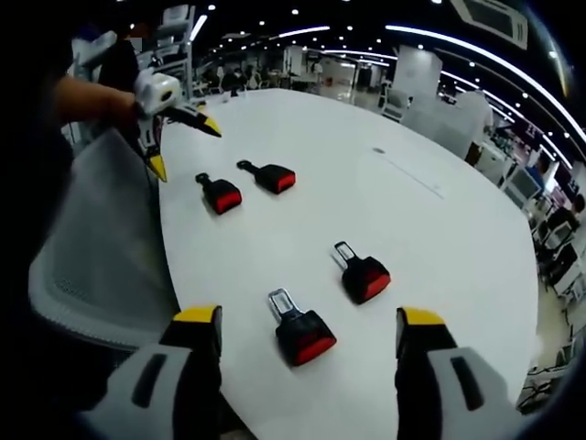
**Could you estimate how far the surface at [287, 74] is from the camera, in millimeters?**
About 3898 mm.

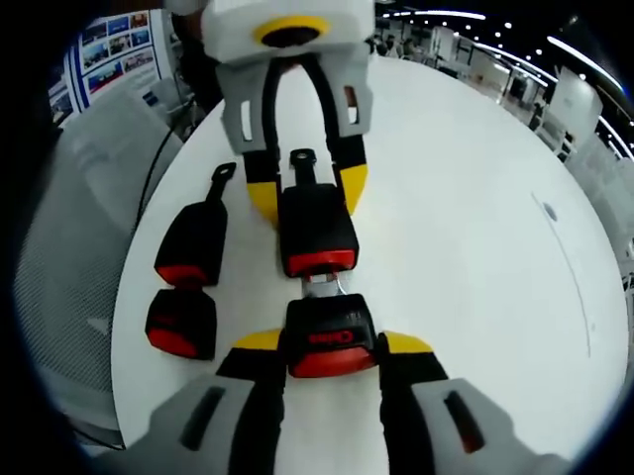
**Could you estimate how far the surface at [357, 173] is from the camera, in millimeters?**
About 144 mm.

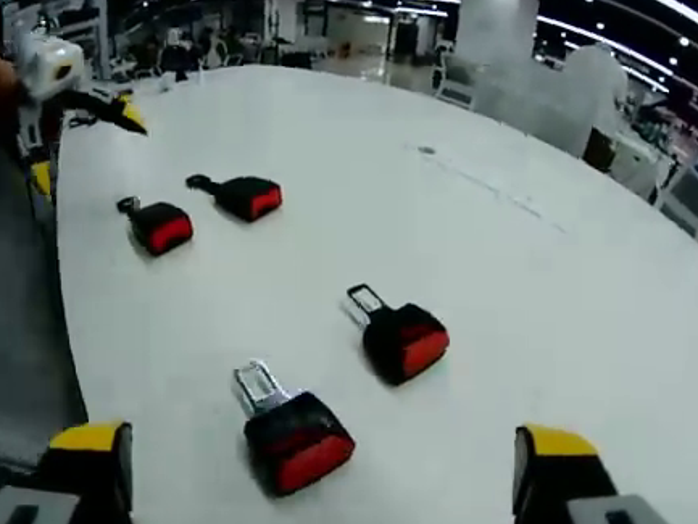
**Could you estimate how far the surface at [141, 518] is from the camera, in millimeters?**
About 128 mm.

